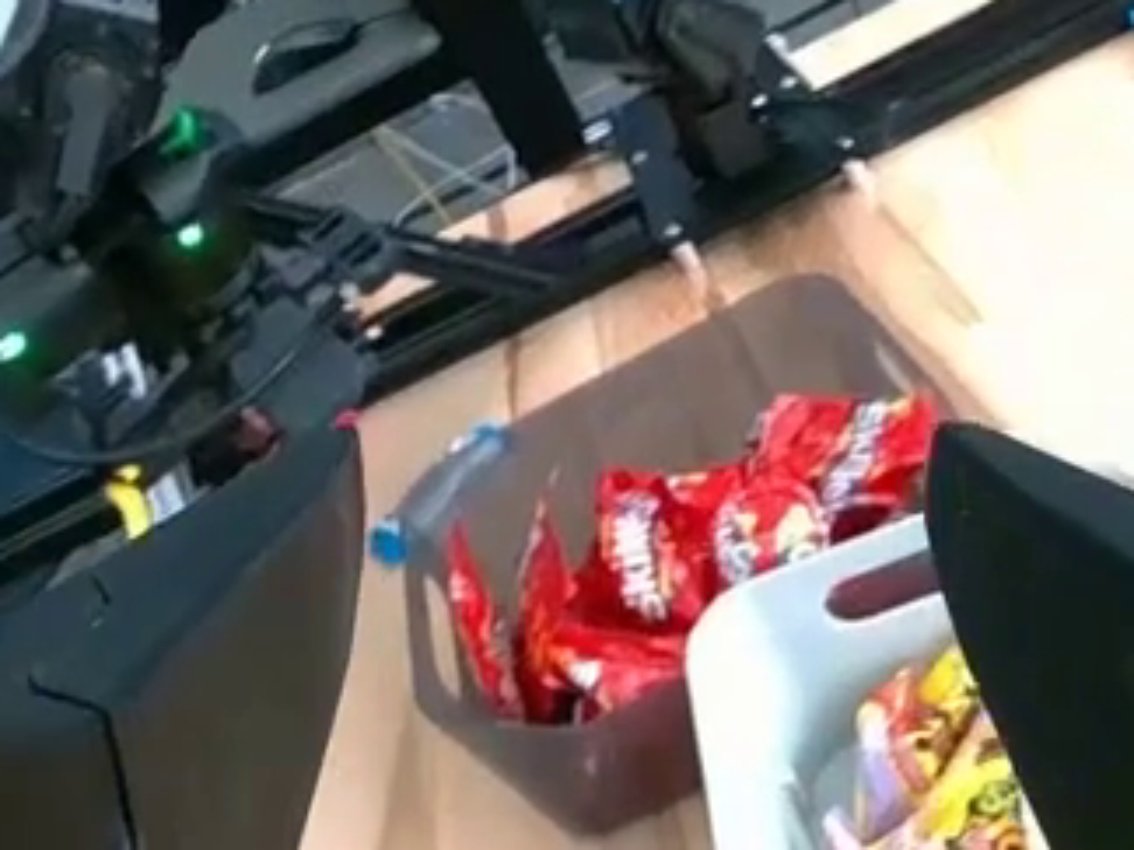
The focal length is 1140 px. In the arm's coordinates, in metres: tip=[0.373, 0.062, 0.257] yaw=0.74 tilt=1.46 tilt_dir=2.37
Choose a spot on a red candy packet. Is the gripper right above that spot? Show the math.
Red candy packet: pixel (481, 631)
Spot straight below the gripper: below the picture
Offset right in the picture ≈ -0.141 m
Offset up in the picture ≈ 0.213 m
Picture right, in the arm's axes = (cos(yaw), sin(yaw)) = (cos(0.74), sin(0.74)) = (0.738, 0.674)
Picture up, in the arm's axes = (-sin(yaw), cos(yaw)) = (-0.674, 0.738)
Move = offset right · picture right + offset up · picture up = -0.141 · (0.738, 0.674) + 0.213 · (-0.674, 0.738) = (-0.248, 0.062) m
Goal = tip + move = (0.373, 0.062) + (-0.248, 0.062) = (0.125, 0.124) m
Distance to move = √((-0.248)² + 0.062²) = 0.256 m
Lined up (within 0.02 m)? 0.256 ≥ 0.02, so no
